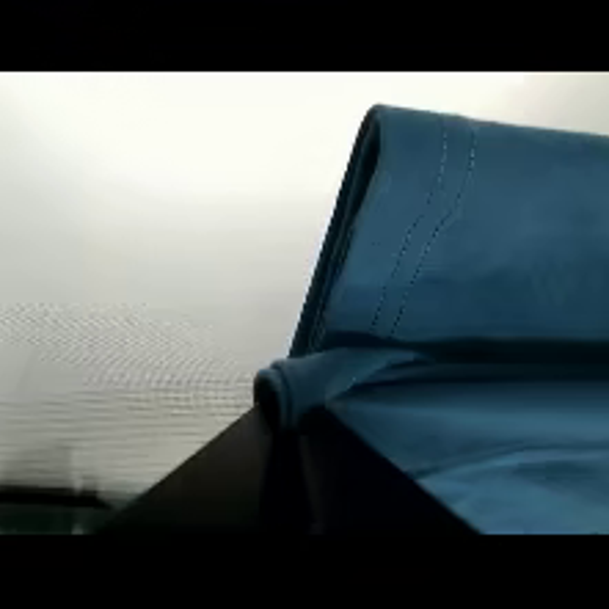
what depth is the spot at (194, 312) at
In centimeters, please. Approximately 19.8 centimeters.
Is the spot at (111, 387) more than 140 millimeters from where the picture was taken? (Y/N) Y
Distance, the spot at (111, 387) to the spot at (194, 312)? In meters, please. Best guess: 0.044 meters.
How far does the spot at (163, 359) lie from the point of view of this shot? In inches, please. Depth: 8.2 inches.
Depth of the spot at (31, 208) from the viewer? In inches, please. Around 6.7 inches.
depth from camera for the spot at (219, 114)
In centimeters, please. It's 15.8 centimeters away.
